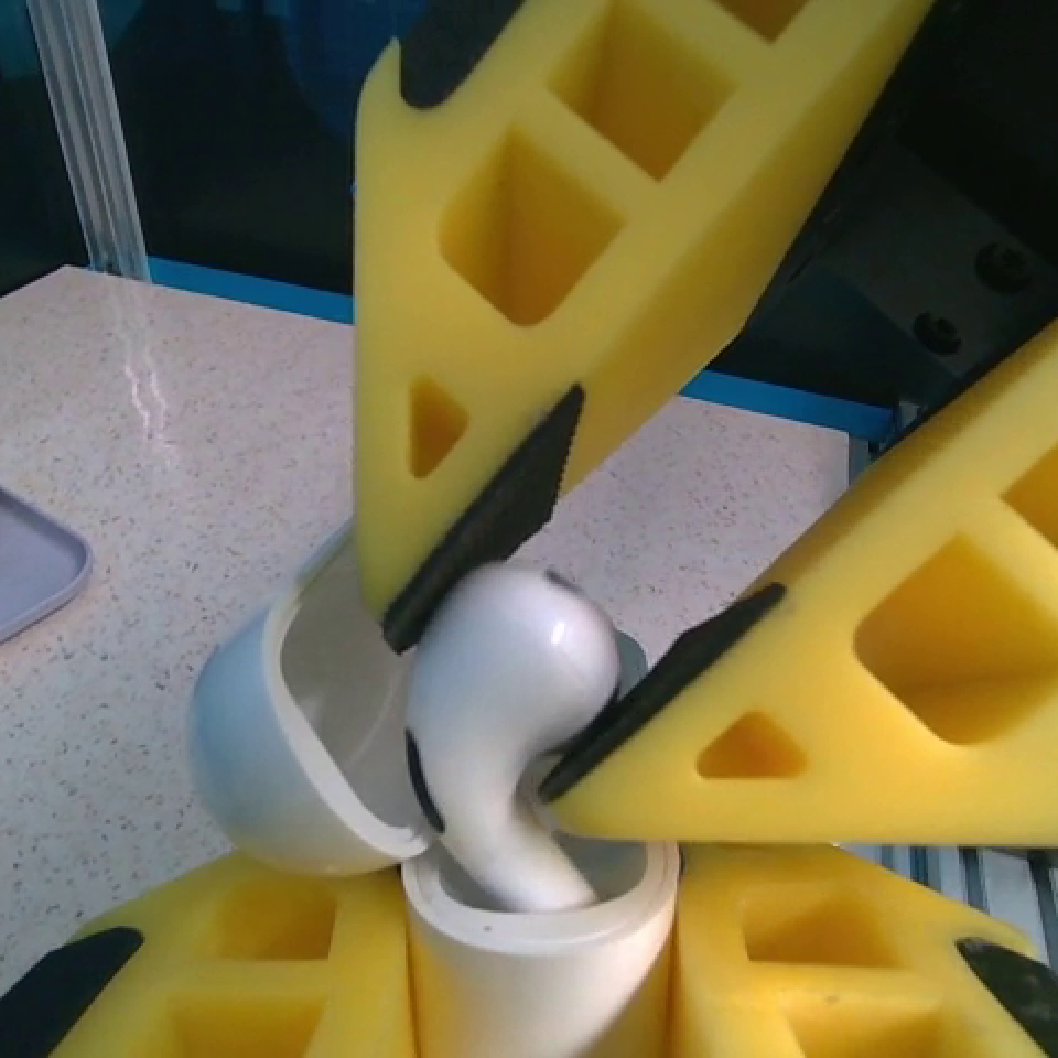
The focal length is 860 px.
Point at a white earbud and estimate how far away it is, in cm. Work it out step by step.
Position in the image: (501, 715)
Opposite edges: (491, 894), (527, 570)
Size in pixels = sqrt((527 - 491)^2 + (894 - 570)^2) = 326 px
True size ≈ 2.3 cm
Distance from the camera = focal length * true size / size in pixels = 860 * 2.3 / 326 = 6.1 cm
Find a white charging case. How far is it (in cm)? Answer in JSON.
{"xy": [534, 929], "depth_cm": 5.8}
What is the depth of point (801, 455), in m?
0.618
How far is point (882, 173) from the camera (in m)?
0.098
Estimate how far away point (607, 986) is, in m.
0.058
